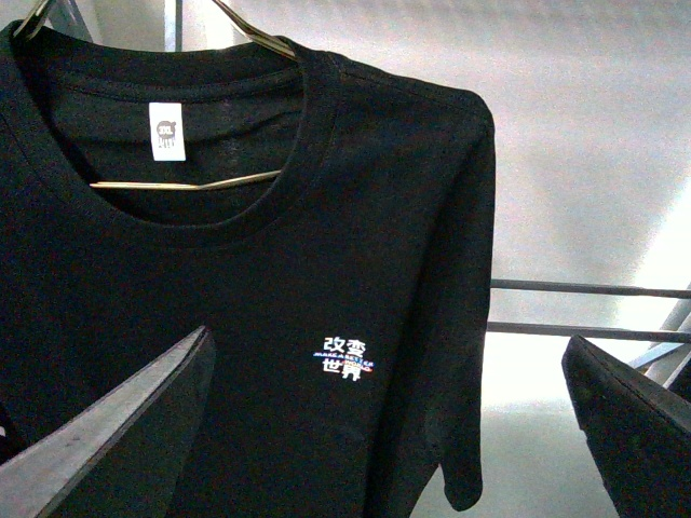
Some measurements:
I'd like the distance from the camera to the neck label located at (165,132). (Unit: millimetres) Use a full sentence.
The neck label located at (165,132) is at a depth of 259 millimetres.

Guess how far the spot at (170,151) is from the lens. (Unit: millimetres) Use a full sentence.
The estimated depth of the spot at (170,151) from the camera is 264 millimetres.

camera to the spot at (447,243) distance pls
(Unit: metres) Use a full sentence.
The spot at (447,243) lies at roughly 0.300 metres from the camera.

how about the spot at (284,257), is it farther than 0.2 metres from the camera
Yes

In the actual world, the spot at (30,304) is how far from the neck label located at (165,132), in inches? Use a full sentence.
A straight line from the spot at (30,304) to the neck label located at (165,132) would be 6.1 inches long.

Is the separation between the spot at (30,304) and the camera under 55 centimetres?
Yes

